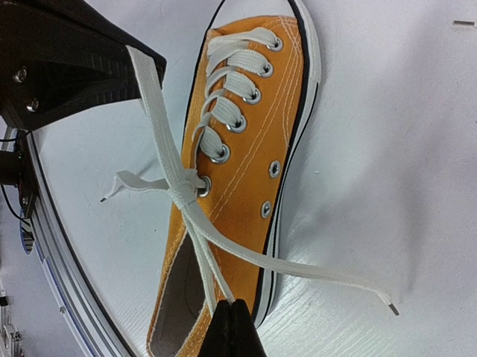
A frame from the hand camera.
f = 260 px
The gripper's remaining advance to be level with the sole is 8.4 cm.
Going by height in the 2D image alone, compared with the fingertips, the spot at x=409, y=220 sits higher.
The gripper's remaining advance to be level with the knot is 2.5 cm.
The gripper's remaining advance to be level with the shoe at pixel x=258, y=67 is 7.1 cm.
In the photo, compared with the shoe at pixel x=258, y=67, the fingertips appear lower.
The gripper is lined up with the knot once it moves 2.2 cm to the left and 3.9 cm up.
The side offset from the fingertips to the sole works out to 4.3 cm to the right.
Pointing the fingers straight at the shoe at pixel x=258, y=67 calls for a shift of 1.1 cm to the right and 8.4 cm up.
